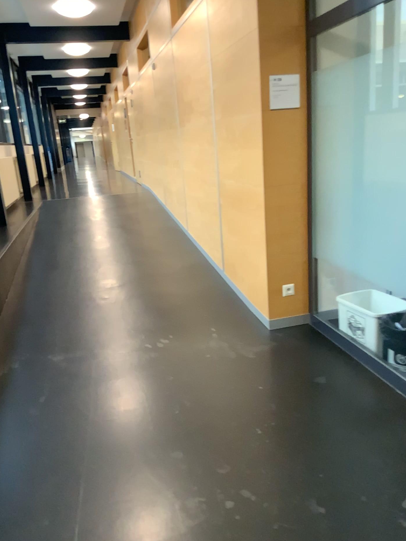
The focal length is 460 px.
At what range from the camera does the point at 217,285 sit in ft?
14.4

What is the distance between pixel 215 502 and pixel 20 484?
87 cm

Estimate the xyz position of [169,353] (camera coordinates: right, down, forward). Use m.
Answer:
(-0.23, 0.57, 3.18)

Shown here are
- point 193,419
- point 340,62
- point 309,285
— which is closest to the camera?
point 193,419

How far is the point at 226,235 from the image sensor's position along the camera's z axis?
13.8ft

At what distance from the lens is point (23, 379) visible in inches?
117

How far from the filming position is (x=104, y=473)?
2.08 metres

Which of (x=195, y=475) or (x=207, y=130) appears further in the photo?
(x=207, y=130)

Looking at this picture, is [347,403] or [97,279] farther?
[97,279]

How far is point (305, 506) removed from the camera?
5.95 feet

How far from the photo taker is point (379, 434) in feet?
7.20

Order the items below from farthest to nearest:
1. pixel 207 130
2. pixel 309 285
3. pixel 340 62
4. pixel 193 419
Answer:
pixel 207 130
pixel 309 285
pixel 340 62
pixel 193 419

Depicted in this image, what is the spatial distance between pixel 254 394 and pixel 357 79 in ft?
7.01

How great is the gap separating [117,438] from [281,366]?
1.12 m

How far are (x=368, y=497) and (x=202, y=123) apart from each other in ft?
11.9

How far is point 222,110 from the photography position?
3.91 metres

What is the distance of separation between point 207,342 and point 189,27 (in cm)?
324

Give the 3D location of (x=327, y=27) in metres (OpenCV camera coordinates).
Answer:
(0.74, -1.45, 2.74)

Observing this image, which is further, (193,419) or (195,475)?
(193,419)

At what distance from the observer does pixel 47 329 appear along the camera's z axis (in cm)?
369

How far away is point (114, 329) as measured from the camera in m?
3.60

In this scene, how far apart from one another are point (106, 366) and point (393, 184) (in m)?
2.04

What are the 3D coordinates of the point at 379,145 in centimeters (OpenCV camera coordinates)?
(92, -65, 240)
